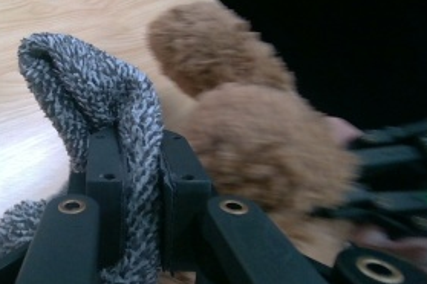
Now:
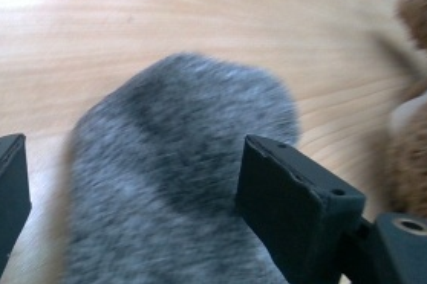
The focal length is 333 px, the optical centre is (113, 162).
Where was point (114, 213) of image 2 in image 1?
out of view
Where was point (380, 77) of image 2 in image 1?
hidden
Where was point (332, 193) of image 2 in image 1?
on the gripper
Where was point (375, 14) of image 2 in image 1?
[134, 46]
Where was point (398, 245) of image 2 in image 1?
on the gripper
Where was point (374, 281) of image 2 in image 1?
on the gripper
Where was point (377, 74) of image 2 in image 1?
hidden
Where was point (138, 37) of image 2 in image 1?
out of view
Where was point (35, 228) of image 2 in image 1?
out of view
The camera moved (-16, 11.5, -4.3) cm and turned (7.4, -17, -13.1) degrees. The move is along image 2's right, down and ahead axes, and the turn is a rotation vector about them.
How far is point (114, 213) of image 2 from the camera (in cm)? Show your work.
Same point in image 1: out of view, so can't triangulate
Depth by eye ≈ 12.6 cm
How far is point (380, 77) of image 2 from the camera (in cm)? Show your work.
Same point in image 1: hidden, so can't triangulate
Depth by eye ≈ 31.1 cm
